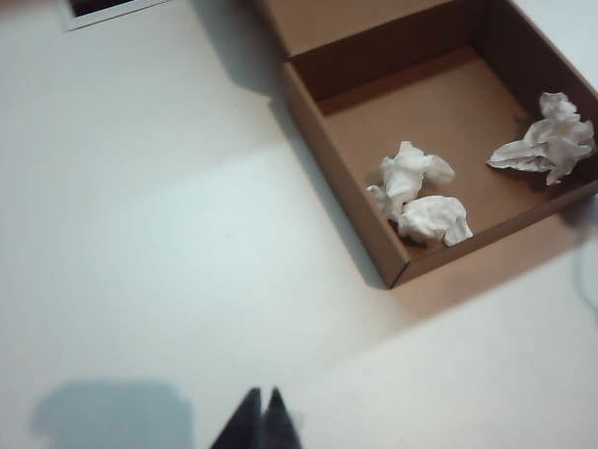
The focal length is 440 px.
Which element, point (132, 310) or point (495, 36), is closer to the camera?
point (132, 310)

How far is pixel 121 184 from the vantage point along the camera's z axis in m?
0.37

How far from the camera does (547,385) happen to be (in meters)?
0.31

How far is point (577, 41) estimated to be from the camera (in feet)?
1.43

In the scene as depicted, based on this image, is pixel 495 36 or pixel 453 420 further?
pixel 495 36

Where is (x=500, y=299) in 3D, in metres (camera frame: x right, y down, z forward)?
(0.152, 0.057, 0.333)

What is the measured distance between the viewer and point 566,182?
1.218 feet

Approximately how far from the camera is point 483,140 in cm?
38.7

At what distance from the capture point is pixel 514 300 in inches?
13.10

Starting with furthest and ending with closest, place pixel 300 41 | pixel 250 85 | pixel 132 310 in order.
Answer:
pixel 250 85 → pixel 300 41 → pixel 132 310

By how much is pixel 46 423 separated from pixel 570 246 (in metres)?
0.40

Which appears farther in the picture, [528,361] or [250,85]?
[250,85]

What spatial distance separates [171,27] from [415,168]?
0.28m

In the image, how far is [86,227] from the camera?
35.2 centimetres

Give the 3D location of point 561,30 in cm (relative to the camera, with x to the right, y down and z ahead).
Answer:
(26.2, -19.4, 44.1)

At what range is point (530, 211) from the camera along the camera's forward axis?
309 millimetres

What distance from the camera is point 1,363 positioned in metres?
0.31

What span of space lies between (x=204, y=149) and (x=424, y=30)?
8.50 inches

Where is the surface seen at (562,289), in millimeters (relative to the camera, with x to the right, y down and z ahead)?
(201, 49, 337)

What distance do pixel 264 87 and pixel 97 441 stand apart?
308 millimetres

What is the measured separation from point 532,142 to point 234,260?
261 mm

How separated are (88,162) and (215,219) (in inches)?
4.69

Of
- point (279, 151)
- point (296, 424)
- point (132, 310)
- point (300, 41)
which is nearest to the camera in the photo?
point (296, 424)
